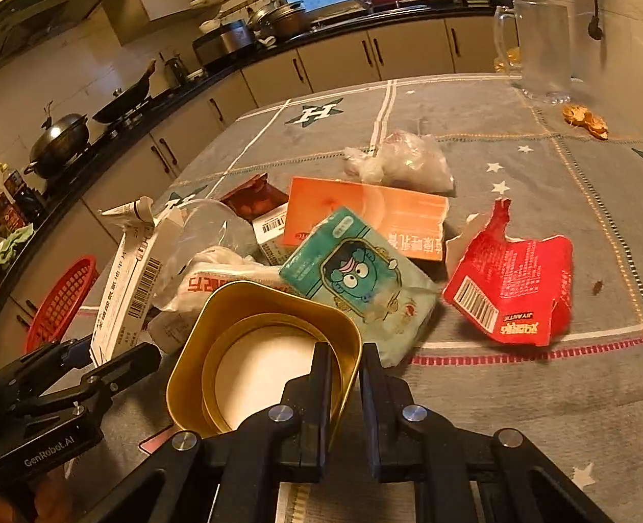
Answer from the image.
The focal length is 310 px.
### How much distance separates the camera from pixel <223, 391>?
Approximately 12.2cm.

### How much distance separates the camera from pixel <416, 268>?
Approximately 16.5cm.

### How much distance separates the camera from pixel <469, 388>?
Approximately 13.7cm.

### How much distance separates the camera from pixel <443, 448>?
Approximately 6.0cm.

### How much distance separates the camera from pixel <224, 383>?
Approximately 12.4cm.

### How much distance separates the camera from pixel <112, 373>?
Approximately 13.9cm.

